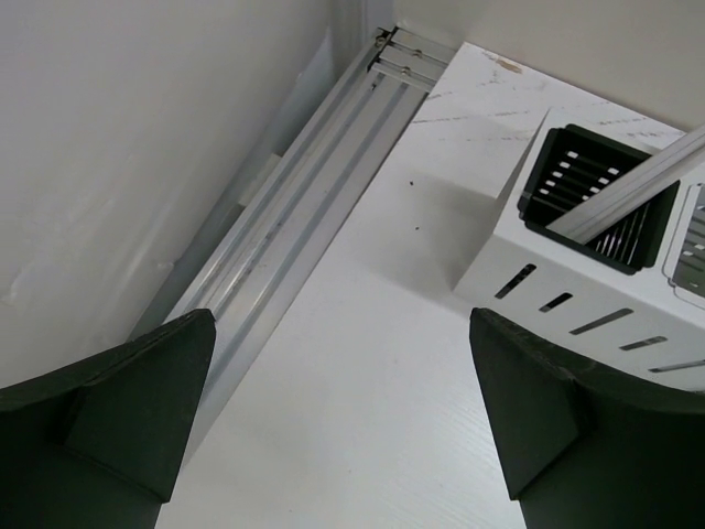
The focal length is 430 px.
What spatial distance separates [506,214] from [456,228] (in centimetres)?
13.9

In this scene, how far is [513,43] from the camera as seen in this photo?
0.453m

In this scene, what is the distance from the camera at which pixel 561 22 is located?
16.12 inches

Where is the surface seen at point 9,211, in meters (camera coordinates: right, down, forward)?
(-0.207, -0.036, 0.255)

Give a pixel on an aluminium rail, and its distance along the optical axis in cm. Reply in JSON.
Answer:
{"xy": [320, 165], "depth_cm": 44.8}

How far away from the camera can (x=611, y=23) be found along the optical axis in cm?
38.8

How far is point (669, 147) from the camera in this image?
26.0 cm

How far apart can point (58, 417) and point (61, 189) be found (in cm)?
26.7

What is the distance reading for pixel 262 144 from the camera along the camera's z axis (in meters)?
0.514

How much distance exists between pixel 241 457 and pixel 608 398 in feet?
1.054

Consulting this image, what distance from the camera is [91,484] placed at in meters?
0.082

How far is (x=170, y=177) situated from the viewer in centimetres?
38.6

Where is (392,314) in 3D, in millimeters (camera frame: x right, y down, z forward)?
(32, 38, 373)

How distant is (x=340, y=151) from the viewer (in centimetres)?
44.9

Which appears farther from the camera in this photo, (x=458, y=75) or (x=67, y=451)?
(x=458, y=75)

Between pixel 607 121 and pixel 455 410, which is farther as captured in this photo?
pixel 607 121

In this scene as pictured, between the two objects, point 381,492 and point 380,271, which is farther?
point 380,271

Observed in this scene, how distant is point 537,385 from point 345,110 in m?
0.429
